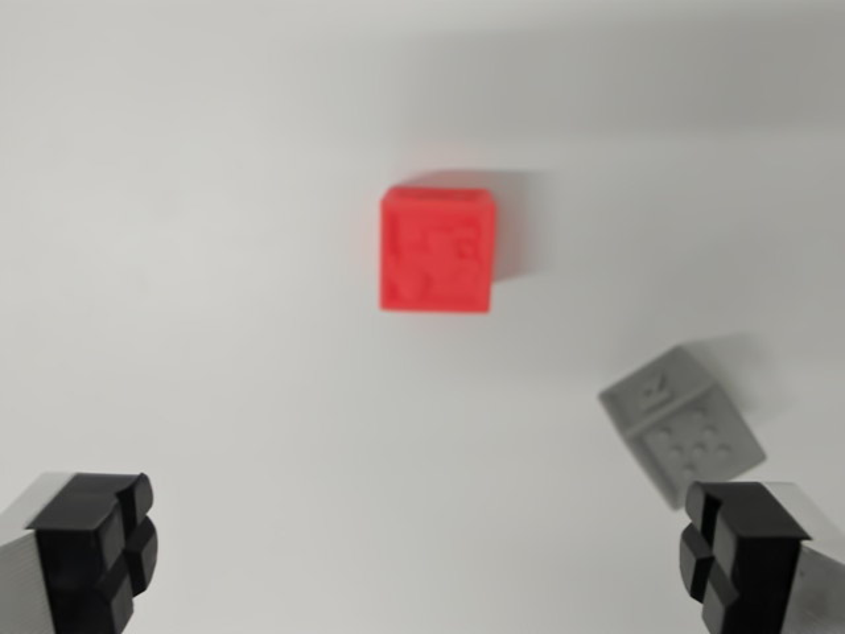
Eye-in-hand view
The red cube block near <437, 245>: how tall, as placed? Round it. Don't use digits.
two inches
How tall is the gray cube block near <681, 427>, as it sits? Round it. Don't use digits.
two inches
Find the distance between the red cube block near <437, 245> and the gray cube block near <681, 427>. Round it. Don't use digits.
six inches
